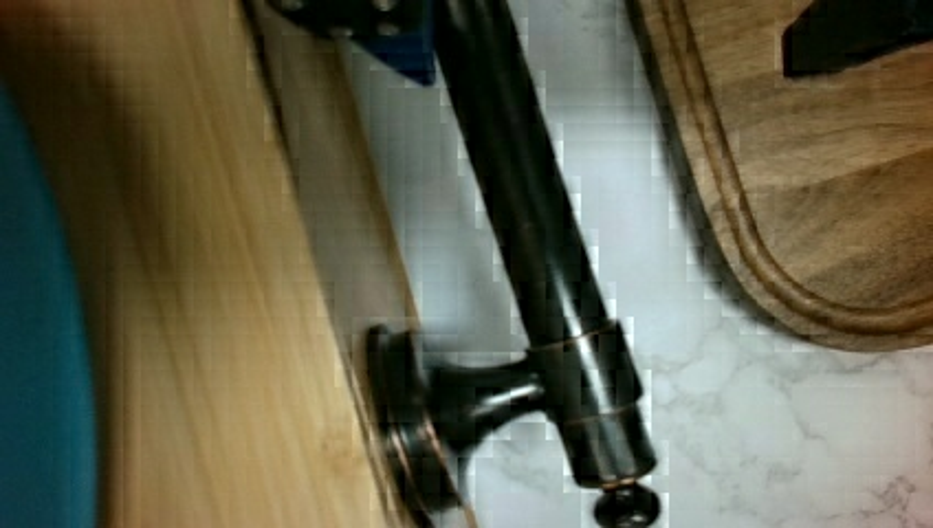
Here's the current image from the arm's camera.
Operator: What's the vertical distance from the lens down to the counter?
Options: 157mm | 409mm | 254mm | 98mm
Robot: 254mm
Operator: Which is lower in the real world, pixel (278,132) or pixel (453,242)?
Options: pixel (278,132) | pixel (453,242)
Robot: pixel (453,242)
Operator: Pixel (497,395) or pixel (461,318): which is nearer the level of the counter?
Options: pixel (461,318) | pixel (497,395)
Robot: pixel (461,318)
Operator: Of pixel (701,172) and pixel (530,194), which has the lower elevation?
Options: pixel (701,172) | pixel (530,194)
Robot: pixel (701,172)
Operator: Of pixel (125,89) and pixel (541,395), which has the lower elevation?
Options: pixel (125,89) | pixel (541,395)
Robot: pixel (541,395)
